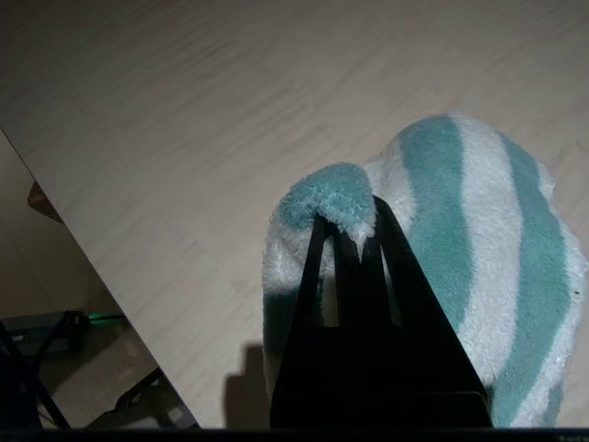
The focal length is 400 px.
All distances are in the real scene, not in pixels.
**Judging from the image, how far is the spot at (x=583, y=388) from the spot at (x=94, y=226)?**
About 0.361 meters

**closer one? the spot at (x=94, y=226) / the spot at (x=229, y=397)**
The spot at (x=229, y=397)

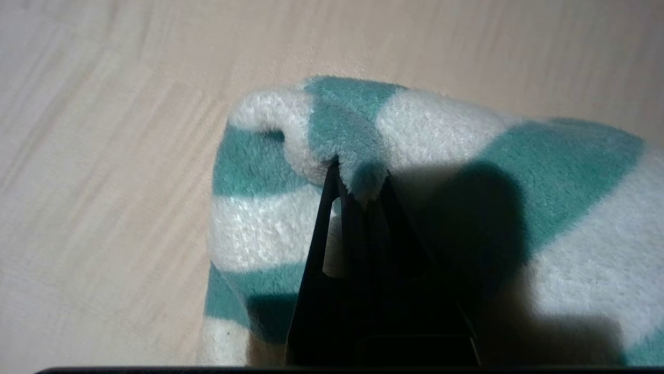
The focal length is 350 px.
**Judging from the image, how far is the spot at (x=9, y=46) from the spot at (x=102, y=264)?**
About 0.145 meters

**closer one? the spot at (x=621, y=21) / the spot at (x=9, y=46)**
The spot at (x=621, y=21)

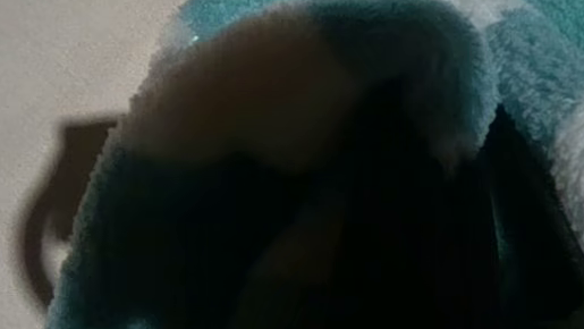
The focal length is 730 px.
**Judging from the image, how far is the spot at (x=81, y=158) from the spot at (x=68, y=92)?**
About 0.014 meters

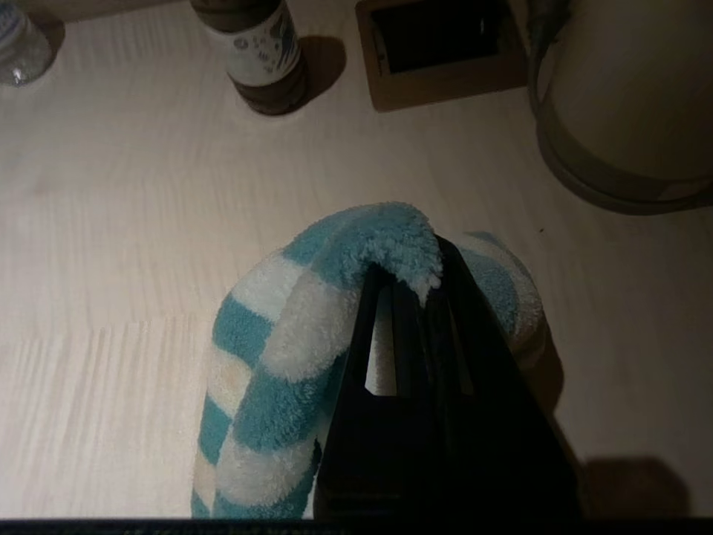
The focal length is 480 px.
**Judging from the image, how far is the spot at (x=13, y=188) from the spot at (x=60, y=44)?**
About 0.164 meters

